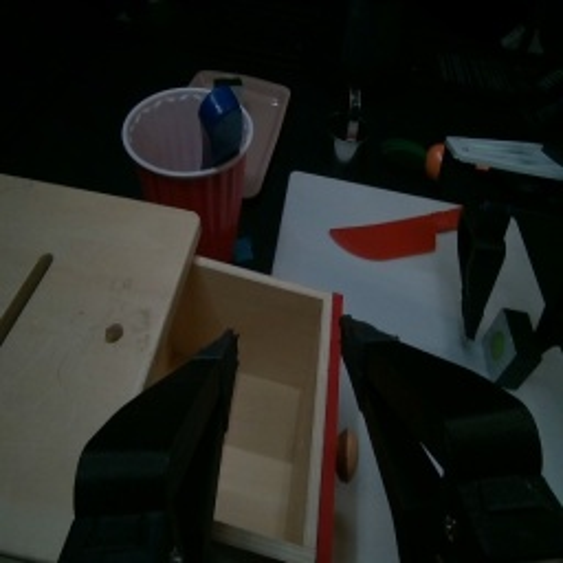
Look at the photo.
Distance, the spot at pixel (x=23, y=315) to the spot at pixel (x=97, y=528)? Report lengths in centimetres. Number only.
13
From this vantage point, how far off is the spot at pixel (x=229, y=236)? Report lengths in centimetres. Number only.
28
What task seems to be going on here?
Possibly putting a small block into an open drawer.
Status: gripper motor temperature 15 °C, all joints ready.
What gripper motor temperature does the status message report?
15 °C
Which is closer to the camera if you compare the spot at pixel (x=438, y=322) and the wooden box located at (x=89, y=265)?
wooden box located at (x=89, y=265)
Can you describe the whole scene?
In a dim view, black gripper fingers hover over an open wooden drawer with a red front edge. A red cup holding a blue object stands behind it, with a pinkish tray further back. To the right, a toy-like red knife lies on a white surface, and another black gripper holds a small dark block with a green spot.
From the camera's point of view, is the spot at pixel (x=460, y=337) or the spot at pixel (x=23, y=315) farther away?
spot at pixel (x=460, y=337)
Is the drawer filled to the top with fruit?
No, the drawer looks empty.
